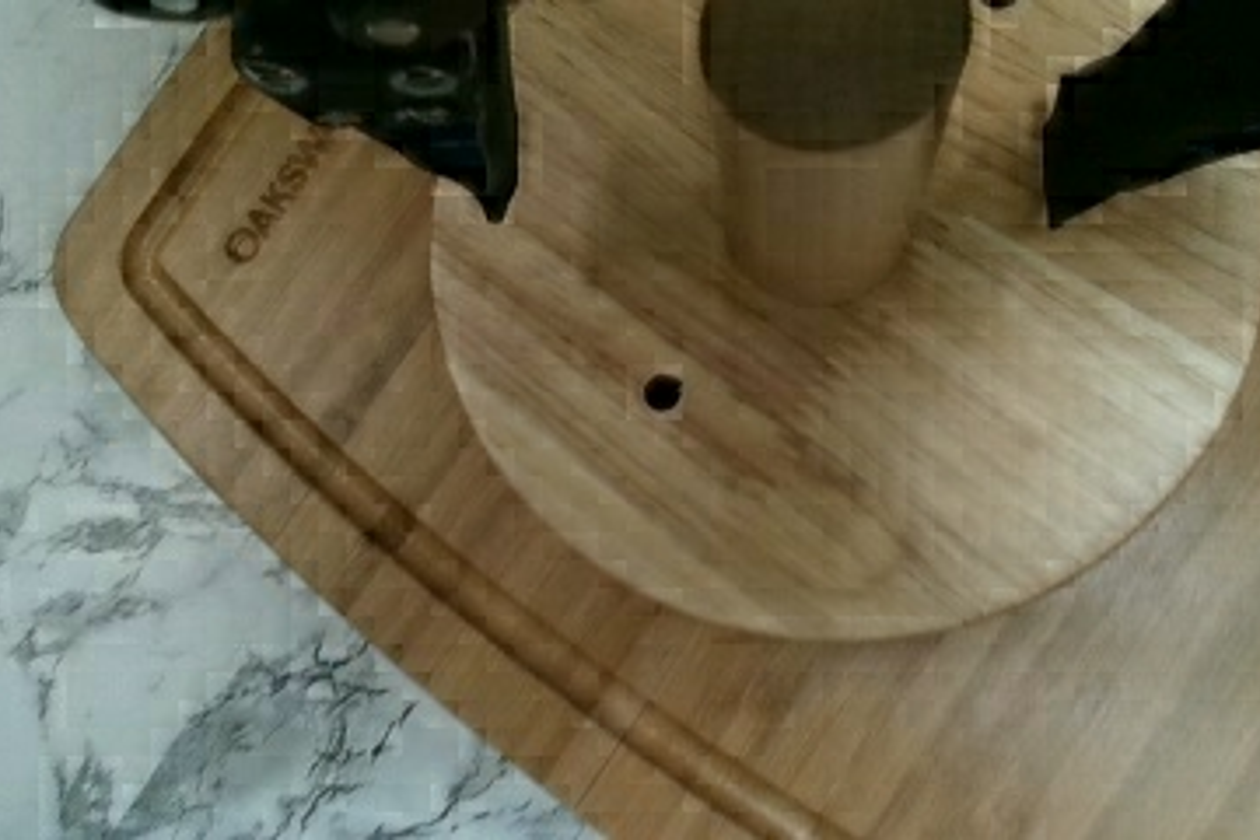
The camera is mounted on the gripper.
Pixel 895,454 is 4 cm above the counter.
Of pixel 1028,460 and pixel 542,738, pixel 542,738 is lower.
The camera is 23 cm above the counter.
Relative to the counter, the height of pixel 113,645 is 0 cm.
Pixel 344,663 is 0 cm above the counter.
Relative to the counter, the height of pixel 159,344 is 2 cm.
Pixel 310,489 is 2 cm above the counter.
